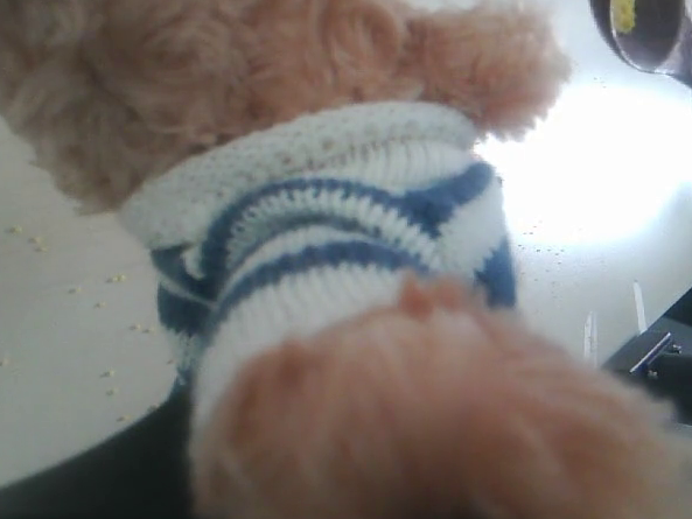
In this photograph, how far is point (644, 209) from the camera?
1.983 ft

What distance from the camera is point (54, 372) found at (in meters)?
0.198

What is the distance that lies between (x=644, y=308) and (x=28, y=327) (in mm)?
569

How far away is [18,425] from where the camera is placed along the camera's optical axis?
0.623ft

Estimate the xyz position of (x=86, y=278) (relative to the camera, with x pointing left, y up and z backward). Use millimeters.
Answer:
(91, -6, -205)

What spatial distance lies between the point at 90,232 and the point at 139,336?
42mm

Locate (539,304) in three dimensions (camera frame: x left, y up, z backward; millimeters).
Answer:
(-145, -34, -433)

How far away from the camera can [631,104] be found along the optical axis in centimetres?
59.6

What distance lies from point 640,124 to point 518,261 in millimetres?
310

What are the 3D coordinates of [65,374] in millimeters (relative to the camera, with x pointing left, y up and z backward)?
(95, -39, -200)

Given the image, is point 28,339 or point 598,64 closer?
point 28,339

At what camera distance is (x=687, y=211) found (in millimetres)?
712

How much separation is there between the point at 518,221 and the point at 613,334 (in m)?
0.187

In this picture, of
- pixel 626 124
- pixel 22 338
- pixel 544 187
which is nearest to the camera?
pixel 22 338

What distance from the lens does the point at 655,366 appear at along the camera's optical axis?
22.41 inches

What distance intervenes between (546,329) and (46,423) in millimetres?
350

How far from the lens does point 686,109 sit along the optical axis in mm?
733

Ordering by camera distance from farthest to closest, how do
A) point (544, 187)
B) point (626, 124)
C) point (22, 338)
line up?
point (626, 124) → point (544, 187) → point (22, 338)

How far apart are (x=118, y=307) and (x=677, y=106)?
2.386ft

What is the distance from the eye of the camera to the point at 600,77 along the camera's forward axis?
1.766 ft

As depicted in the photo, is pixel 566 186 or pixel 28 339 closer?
pixel 28 339

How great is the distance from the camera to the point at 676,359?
1.859 ft

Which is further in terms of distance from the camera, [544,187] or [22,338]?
[544,187]
